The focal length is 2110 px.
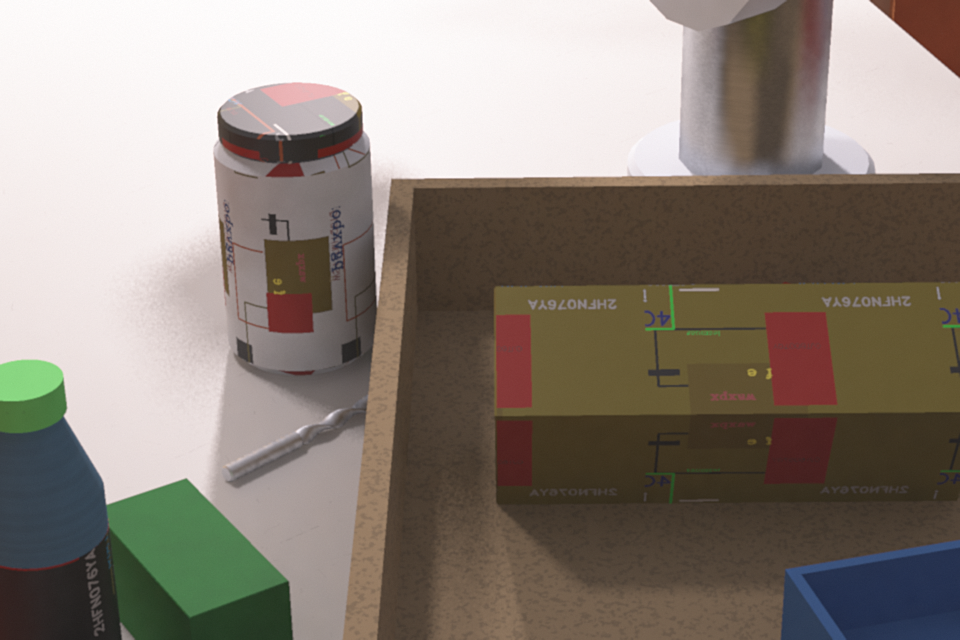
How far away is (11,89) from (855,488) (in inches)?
28.13

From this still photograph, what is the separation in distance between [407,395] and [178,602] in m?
0.214

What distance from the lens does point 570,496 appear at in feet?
3.125

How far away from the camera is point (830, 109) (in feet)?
4.494

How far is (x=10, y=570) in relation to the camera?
2.493 ft

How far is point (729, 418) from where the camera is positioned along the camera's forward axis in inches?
35.61

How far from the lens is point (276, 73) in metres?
1.439

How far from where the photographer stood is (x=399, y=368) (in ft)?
3.048

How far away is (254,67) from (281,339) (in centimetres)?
43.9

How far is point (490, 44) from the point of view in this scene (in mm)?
1483

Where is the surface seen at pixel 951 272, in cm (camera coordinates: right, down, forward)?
(24.8, -2.5, 111.2)

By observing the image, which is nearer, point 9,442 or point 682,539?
point 9,442

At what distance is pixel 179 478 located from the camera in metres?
0.987

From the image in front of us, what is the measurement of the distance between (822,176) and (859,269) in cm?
5.5

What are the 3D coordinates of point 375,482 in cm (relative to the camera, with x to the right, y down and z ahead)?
(-4.2, 6.5, 84.2)

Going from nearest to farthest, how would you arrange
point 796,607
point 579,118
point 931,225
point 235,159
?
1. point 796,607
2. point 235,159
3. point 931,225
4. point 579,118

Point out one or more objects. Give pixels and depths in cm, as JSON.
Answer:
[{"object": "block", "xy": [192, 571], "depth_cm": 83.7}, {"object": "jar", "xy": [296, 227], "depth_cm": 102.6}]

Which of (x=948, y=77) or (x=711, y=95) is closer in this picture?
(x=711, y=95)
